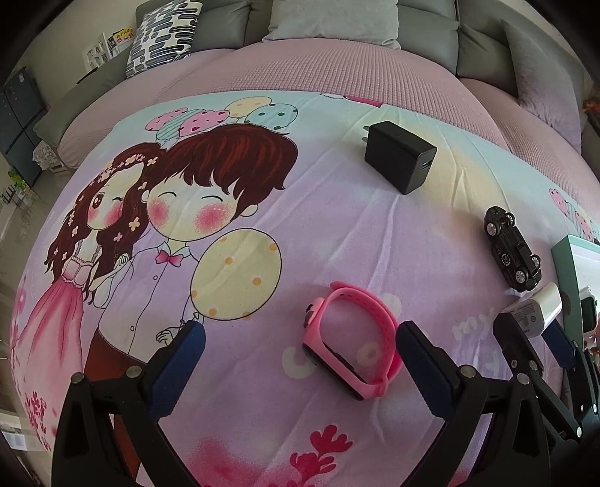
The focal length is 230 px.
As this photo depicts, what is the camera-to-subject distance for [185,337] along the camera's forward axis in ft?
0.295

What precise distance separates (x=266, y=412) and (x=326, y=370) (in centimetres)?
4.2

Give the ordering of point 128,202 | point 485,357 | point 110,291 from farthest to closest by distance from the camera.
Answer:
1. point 128,202
2. point 110,291
3. point 485,357

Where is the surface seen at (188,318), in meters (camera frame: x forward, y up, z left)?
(0.135, -0.039, 0.072)

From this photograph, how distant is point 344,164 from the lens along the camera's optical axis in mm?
181

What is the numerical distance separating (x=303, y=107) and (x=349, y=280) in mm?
210

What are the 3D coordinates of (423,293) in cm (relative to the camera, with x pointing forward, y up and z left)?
(13.3, -2.3, -8.1)

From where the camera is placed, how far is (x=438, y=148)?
0.191 metres

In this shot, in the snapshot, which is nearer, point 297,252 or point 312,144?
point 297,252

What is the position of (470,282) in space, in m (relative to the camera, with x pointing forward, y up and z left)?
(0.133, -0.018, -0.125)

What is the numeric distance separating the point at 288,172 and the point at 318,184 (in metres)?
0.027

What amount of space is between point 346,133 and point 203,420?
0.863 feet

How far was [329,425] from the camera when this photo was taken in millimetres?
103

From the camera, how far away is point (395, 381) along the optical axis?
11.2 cm

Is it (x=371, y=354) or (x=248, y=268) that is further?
(x=248, y=268)

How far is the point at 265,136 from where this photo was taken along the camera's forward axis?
20.1 centimetres

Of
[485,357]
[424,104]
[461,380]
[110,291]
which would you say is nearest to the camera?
[461,380]

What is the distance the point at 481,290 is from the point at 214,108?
0.349 m

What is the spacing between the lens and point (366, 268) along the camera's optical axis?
142 mm

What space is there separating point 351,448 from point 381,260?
0.392ft

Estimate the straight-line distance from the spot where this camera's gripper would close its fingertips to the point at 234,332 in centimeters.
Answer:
4.0

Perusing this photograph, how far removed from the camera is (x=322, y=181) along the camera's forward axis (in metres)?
0.172

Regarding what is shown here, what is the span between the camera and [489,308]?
12.3 cm

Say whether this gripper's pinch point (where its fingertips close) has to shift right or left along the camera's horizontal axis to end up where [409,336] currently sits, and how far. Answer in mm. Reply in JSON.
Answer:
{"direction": "right", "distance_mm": 52}

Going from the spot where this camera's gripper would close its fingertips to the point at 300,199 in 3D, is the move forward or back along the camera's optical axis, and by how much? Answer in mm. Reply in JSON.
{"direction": "forward", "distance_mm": 35}

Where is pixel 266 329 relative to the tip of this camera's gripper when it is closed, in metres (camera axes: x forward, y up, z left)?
(0.001, -0.008, 0.019)

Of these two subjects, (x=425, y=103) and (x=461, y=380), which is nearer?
(x=461, y=380)
